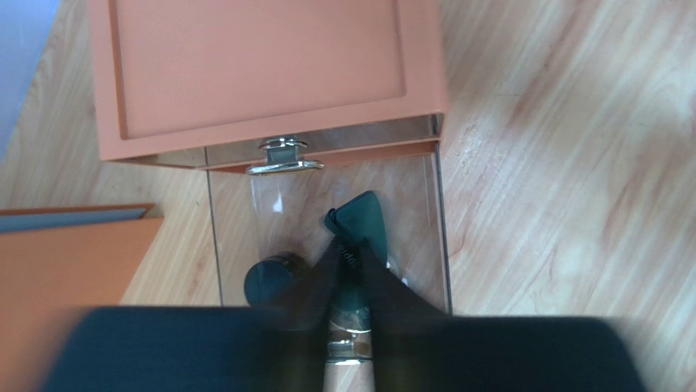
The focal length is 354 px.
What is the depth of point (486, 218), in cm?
26.9
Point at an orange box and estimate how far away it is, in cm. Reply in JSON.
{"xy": [261, 73], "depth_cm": 15.2}
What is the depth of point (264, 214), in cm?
30.9
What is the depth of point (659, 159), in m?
0.244
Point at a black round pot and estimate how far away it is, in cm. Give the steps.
Position in the image: (272, 280)
Endpoints: (245, 298), (294, 256)
Apparent size = √((294 − 245)² + (298 − 256)²) = 65 px
Actual size ≈ 4.9 cm
Depth = focal length × actual size ÷ apparent size = 354 × 4.9 ÷ 65 = 26.7 cm
